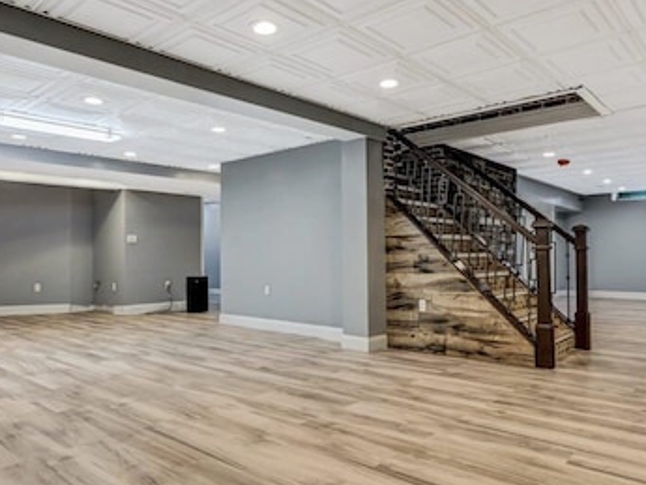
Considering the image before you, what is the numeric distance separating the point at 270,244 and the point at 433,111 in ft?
10.7

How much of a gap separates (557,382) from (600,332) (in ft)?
11.5

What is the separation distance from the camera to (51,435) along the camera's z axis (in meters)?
3.22

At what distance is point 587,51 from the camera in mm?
3791

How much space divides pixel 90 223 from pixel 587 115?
378 inches

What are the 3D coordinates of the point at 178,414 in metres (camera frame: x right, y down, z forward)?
(-1.03, 1.24, 3.60)

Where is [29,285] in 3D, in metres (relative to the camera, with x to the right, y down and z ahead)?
(-5.85, 0.86, 10.07)

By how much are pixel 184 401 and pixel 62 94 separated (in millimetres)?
3143

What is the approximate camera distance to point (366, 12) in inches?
124

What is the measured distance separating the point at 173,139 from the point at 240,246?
2051 millimetres

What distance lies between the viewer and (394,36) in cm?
352

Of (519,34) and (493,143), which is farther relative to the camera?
(493,143)

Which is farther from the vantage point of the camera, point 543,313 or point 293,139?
point 293,139

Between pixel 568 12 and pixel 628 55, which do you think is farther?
pixel 628 55

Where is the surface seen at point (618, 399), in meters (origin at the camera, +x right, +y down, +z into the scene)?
(2.31, 1.23, 3.83)

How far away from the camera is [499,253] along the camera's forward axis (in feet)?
26.4

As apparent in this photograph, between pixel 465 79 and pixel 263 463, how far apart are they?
11.6 ft

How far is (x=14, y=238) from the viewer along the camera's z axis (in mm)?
9934

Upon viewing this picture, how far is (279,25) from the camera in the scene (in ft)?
10.9

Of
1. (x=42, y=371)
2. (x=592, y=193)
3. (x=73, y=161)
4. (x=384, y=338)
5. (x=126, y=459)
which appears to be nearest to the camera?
(x=126, y=459)

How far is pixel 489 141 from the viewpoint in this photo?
6.83 meters

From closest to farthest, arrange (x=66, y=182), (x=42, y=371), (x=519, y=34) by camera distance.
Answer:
1. (x=519, y=34)
2. (x=42, y=371)
3. (x=66, y=182)

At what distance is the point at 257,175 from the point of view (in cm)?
779
